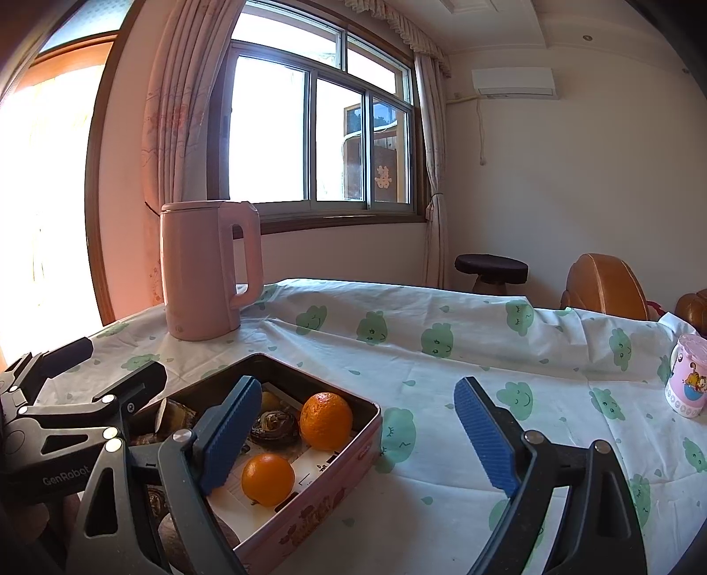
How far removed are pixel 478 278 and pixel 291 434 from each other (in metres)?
2.07

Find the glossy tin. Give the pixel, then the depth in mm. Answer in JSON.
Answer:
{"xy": [309, 527], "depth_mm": 123}

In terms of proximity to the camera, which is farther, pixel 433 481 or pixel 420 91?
pixel 420 91

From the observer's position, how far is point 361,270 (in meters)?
1.80

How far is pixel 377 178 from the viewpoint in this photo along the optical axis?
1881 millimetres

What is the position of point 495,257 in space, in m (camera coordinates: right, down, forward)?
(1.166, -0.400, 2.053)

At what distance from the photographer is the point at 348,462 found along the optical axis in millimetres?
151

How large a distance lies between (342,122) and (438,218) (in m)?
1.13

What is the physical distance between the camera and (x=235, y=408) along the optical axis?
8.2 cm

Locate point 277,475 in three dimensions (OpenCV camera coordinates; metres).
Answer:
(-0.051, 0.110, 0.145)

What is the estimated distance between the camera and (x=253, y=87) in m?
1.00

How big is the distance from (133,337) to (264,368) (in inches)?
11.45

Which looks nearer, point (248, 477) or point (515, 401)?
point (248, 477)

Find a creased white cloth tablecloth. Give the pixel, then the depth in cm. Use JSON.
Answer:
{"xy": [442, 376], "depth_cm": 29.6}

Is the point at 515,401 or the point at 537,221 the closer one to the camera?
the point at 515,401

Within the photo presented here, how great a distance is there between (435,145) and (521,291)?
1.48m

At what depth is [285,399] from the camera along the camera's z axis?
25.5 cm

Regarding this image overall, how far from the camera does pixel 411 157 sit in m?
2.05

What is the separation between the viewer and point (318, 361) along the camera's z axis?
325 mm
